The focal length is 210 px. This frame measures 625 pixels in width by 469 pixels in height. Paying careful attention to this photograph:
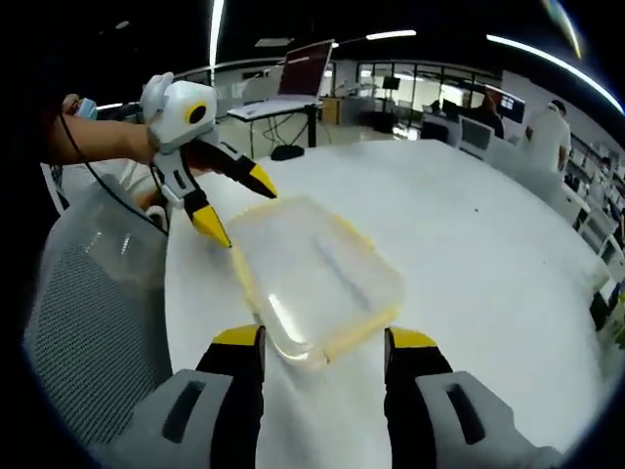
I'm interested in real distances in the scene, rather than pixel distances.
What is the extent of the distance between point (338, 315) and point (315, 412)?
9.6 centimetres

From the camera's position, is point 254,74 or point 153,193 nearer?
point 153,193

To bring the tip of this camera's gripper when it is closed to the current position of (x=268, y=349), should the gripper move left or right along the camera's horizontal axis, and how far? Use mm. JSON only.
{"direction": "left", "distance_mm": 63}

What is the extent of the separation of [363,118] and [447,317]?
530.4 centimetres

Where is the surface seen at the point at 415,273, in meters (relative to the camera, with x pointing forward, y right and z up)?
(0.242, 0.121, -0.046)

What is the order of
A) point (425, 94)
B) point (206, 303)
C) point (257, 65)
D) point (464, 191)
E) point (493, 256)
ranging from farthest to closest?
1. point (257, 65)
2. point (425, 94)
3. point (464, 191)
4. point (493, 256)
5. point (206, 303)

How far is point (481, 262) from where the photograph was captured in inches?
9.87

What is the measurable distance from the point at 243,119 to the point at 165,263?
0.442 m

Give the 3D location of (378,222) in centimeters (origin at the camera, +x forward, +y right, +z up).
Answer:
(32.3, 9.3, 2.4)

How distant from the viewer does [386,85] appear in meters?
3.473

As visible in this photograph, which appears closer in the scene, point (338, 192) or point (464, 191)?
point (338, 192)

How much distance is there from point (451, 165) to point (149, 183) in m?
1.105

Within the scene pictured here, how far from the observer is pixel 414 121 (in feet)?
13.558

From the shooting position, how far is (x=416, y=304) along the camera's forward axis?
20.8 cm

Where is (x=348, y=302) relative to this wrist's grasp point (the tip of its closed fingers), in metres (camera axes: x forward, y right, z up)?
(0.072, 0.016, -0.010)

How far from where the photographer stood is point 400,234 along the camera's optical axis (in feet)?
0.980

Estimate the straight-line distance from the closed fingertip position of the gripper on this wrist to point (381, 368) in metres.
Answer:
0.084

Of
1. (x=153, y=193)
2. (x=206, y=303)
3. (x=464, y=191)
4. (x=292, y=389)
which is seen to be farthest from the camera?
(x=153, y=193)

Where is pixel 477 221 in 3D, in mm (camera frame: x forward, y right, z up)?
(334, 320, 33)

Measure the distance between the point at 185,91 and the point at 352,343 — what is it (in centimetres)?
28.5

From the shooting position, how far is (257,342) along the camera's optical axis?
8.3cm

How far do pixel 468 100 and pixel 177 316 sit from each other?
220.45 inches

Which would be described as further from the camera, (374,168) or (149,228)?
(374,168)

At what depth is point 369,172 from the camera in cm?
47.8

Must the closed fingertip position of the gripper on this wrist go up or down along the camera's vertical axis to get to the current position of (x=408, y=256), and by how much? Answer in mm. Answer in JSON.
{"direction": "up", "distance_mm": 29}

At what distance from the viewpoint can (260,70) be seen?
4196 mm

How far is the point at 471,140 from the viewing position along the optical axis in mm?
1615
